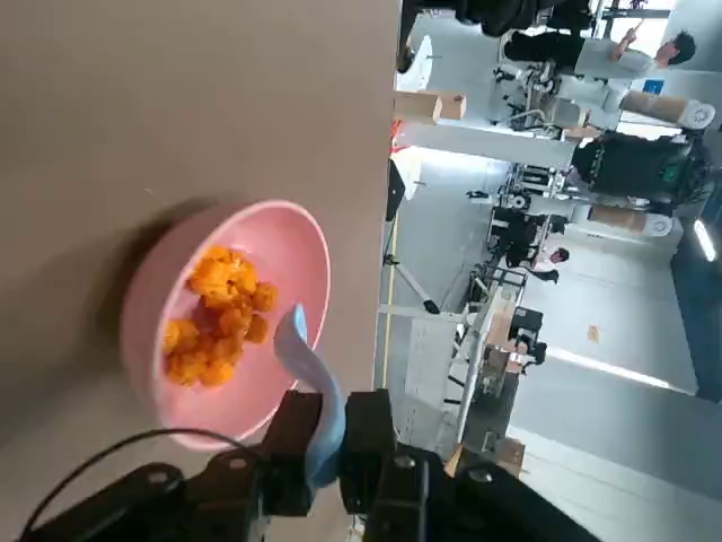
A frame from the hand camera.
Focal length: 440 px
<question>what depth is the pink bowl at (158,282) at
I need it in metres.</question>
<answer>~0.18 m.</answer>
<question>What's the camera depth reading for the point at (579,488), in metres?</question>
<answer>~4.48 m.</answer>
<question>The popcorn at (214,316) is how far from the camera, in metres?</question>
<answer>~0.26 m.</answer>
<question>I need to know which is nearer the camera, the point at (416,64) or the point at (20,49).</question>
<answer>The point at (20,49).</answer>
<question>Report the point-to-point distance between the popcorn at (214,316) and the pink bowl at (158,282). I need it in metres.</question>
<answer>~0.08 m.</answer>
